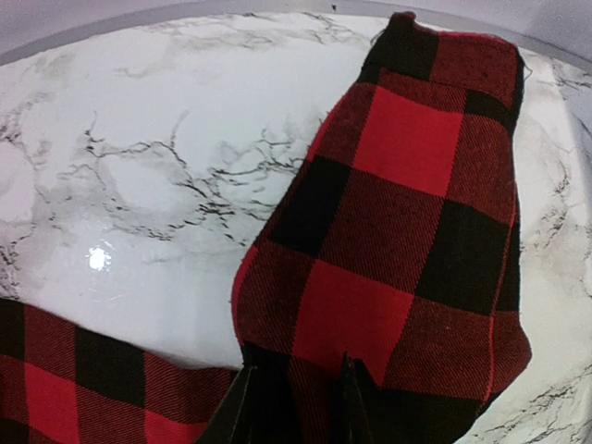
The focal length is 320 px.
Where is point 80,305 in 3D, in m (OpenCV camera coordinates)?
(-0.095, 0.039, 0.120)

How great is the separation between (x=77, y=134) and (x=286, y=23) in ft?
0.404

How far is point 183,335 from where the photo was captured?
11.6cm

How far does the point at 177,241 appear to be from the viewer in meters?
0.124

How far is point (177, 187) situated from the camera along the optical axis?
128mm

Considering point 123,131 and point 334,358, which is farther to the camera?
point 123,131

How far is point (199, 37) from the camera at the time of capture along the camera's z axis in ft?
0.473

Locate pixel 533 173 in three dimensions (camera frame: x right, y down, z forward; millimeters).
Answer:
(118, -22, 121)

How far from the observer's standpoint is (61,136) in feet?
0.455

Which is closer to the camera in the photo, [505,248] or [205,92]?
[505,248]

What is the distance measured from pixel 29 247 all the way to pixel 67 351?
2.30 inches

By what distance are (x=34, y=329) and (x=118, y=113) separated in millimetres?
117

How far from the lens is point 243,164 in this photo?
5.06 inches

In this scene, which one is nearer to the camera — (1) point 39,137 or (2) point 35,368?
(2) point 35,368

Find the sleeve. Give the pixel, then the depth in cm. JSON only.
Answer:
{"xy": [406, 185], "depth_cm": 11.1}

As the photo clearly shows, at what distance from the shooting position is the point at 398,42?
0.124 meters

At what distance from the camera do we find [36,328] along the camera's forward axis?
117mm

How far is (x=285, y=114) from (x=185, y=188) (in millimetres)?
53
